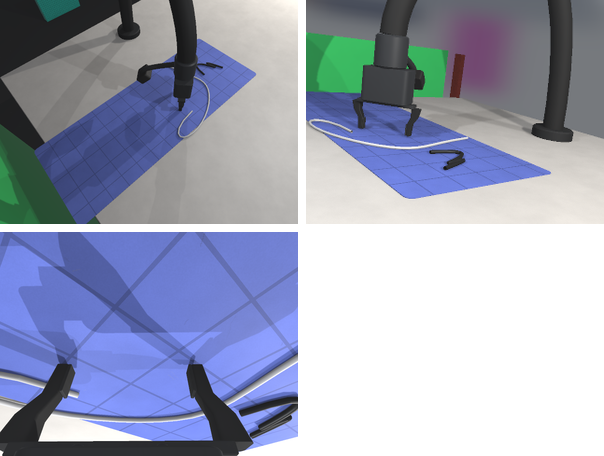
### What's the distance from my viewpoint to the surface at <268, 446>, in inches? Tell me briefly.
11 inches from the camera.

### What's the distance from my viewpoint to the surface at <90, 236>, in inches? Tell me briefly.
3 inches from the camera.

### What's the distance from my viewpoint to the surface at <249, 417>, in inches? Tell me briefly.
8 inches from the camera.

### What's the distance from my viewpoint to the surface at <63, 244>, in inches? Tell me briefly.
3 inches from the camera.

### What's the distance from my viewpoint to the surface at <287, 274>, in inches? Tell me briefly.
3 inches from the camera.

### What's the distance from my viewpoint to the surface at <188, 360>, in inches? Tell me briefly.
5 inches from the camera.

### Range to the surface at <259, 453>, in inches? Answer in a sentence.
It's 11 inches away.

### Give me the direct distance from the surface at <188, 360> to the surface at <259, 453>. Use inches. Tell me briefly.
roughly 11 inches

